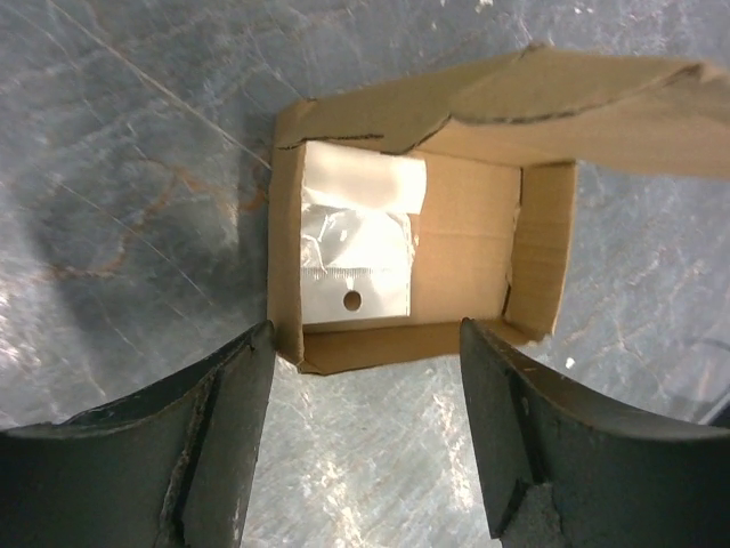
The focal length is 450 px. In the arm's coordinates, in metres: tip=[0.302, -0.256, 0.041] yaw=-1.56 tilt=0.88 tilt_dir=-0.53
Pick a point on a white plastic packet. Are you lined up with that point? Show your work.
White plastic packet: pixel (356, 246)
Spot straight below the gripper: (335, 320)
Offset right in the picture: about 0.009 m
Offset up in the picture: about 0.028 m
Picture right, in the arm's axes = (cos(yaw), sin(yaw)) = (cos(-1.56), sin(-1.56)) = (0.011, -1.000)
Picture up, in the arm's axes = (-sin(yaw), cos(yaw)) = (1.000, 0.011)
Move = offset right * picture right + offset up * picture up = 0.009 * (0.011, -1.000) + 0.028 * (1.000, 0.011) = (0.028, -0.009) m
New position = tip + move = (0.302, -0.256) + (0.028, -0.009) = (0.330, -0.265) m
Length of the move = sqrt(0.028^2 + (-0.009)^2) = 0.029 m
Lined up (within 0.02 m)? 0.029 >= 0.02, so no
